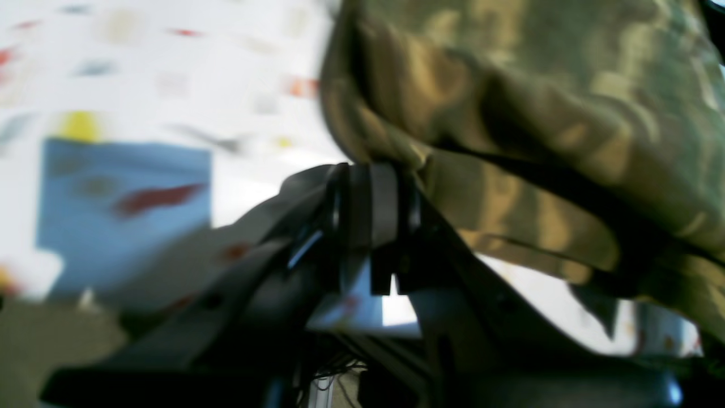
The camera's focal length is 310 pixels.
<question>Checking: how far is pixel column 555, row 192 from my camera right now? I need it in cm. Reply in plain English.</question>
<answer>Pixel column 555, row 192 has a depth from the camera of 15.7 centimeters.</answer>
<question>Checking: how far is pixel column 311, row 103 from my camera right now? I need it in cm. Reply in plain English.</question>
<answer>Pixel column 311, row 103 has a depth from the camera of 13.7 centimeters.</answer>
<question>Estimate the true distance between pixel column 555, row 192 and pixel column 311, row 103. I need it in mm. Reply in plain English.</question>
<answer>Pixel column 555, row 192 and pixel column 311, row 103 sit about 128 millimeters from each other.</answer>
